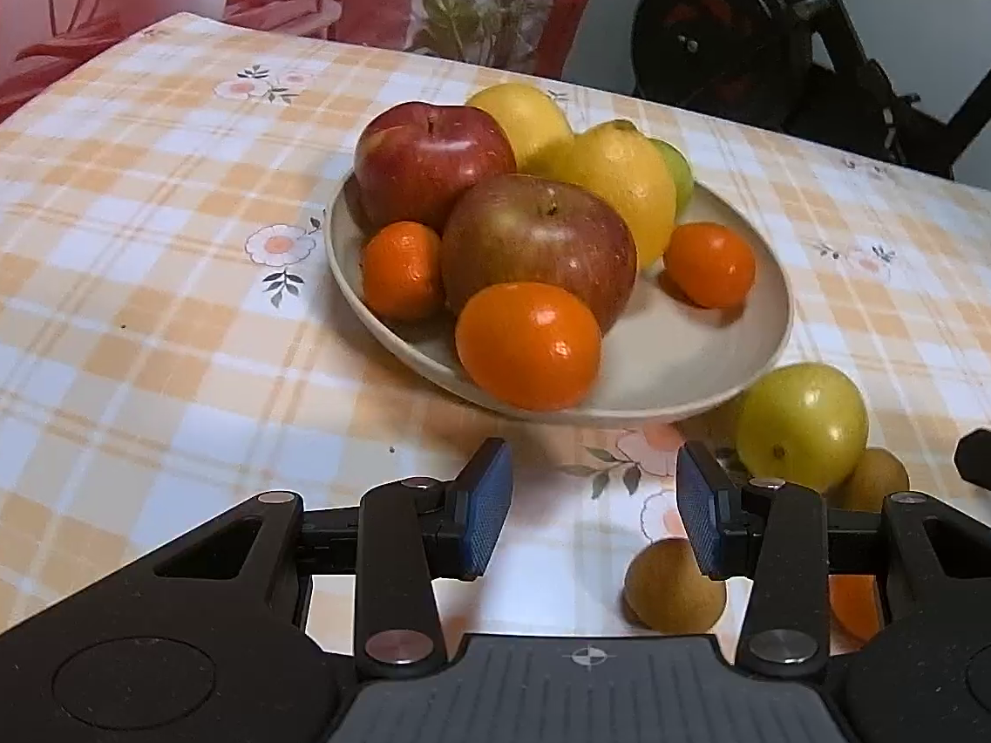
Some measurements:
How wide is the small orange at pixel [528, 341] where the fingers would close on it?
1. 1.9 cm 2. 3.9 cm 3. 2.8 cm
2. 3.9 cm

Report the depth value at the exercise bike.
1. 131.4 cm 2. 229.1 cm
1. 131.4 cm

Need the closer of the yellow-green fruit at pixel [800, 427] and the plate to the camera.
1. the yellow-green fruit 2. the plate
1. the yellow-green fruit

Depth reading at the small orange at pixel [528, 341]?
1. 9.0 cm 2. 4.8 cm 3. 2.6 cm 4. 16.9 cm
4. 16.9 cm

